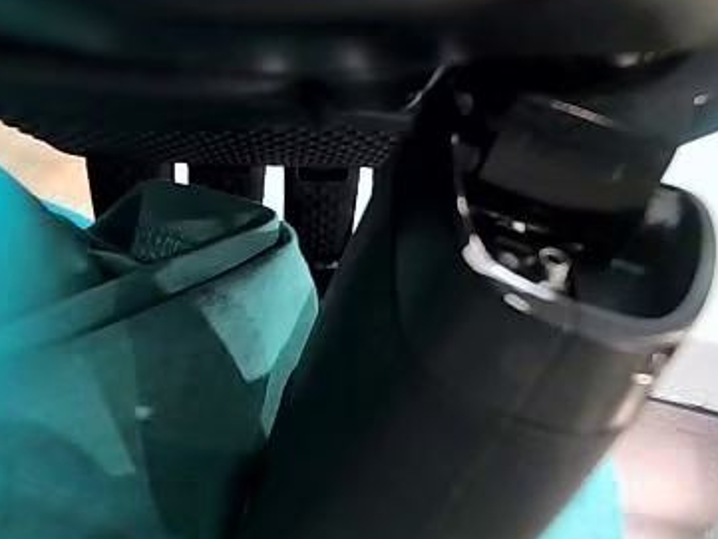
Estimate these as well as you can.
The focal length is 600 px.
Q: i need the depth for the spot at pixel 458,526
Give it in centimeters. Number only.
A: 6.8
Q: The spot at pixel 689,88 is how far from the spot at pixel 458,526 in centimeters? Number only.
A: 5.0
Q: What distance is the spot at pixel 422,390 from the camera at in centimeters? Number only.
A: 6.2
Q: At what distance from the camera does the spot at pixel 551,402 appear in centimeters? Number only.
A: 5.9
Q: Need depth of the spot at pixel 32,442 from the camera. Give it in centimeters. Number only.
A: 7.3
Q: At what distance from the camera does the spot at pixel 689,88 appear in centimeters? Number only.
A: 6.0
